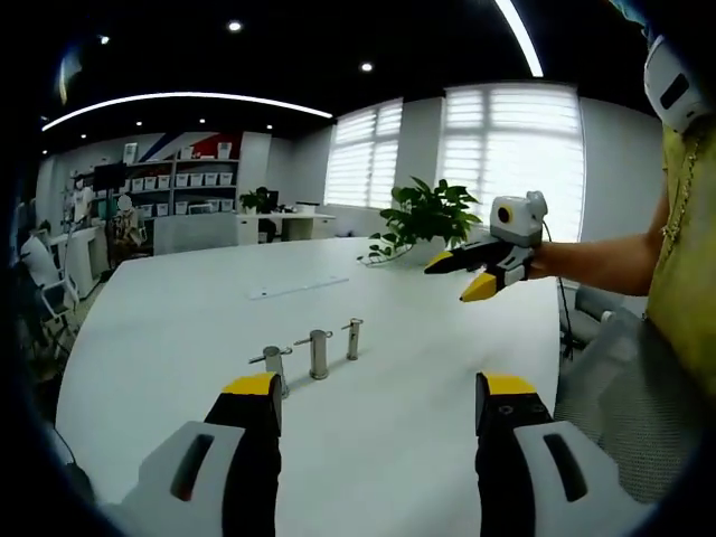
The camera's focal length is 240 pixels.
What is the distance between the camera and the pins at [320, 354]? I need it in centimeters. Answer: Depth: 27.1 cm.
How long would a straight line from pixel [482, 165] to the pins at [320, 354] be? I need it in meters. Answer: Roughly 2.648 m.
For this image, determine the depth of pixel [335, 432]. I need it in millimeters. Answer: Its depth is about 200 mm.
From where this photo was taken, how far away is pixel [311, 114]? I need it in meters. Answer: Estimated at 3.971 m.
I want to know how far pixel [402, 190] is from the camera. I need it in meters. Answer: 0.929 m or so.
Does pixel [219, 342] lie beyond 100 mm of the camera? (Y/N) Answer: Y
